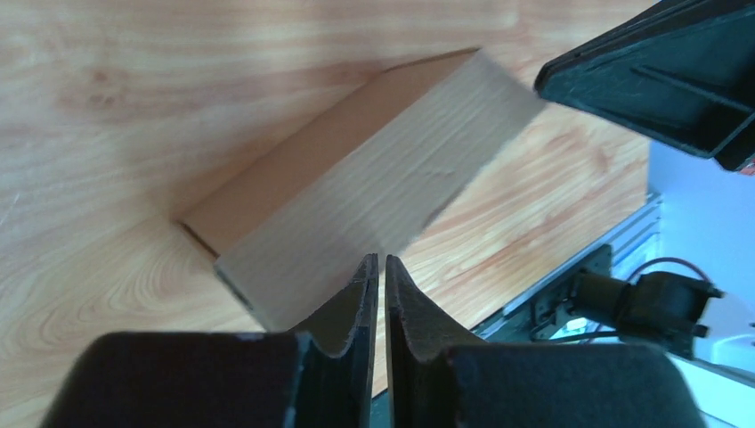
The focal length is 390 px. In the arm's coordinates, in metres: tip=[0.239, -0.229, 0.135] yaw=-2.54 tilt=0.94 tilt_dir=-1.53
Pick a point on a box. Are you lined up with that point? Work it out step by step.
Box: at (342, 195)
Going straight down, the gripper lands at: (266, 220)
Error right in the picture ≈ -0.002 m
Error up in the picture ≈ 0.023 m
Picture right, in the arm's axes = (cos(yaw), sin(yaw)) = (cos(-2.54), sin(-2.54)) = (-0.824, -0.566)
Picture up, in the arm's axes = (-sin(yaw), cos(yaw)) = (0.566, -0.824)
Move = error right × picture right + error up × picture up = -0.002 × (-0.824, -0.566) + 0.023 × (0.566, -0.824) = (0.015, -0.018) m
Target = tip + move = (0.239, -0.229) + (0.015, -0.018) = (0.254, -0.247) m
Length of the move = √(0.015² + (-0.018)²) = 0.023 m
Lined up (within 0.02 m)? 0.023 ≥ 0.02, so no
